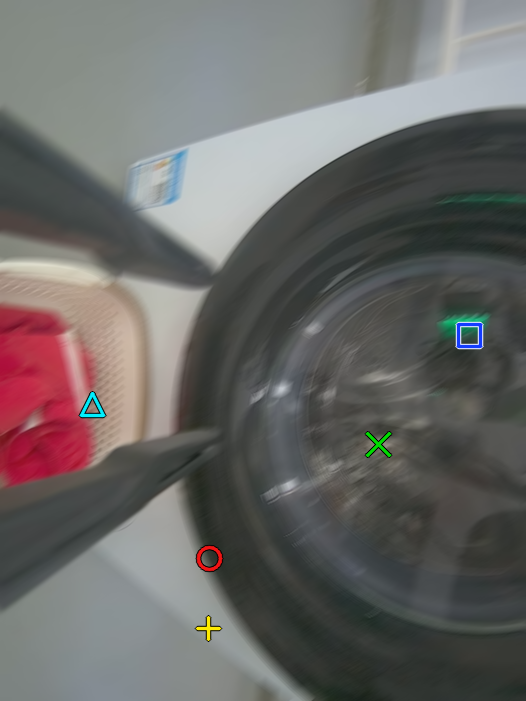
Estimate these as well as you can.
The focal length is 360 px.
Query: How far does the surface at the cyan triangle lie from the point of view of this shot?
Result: 47.4 cm
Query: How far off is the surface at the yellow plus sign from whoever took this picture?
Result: 37.1 cm
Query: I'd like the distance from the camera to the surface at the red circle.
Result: 33.0 cm
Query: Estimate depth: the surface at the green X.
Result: 31.8 cm
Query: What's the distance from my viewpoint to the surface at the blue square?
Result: 27.9 cm
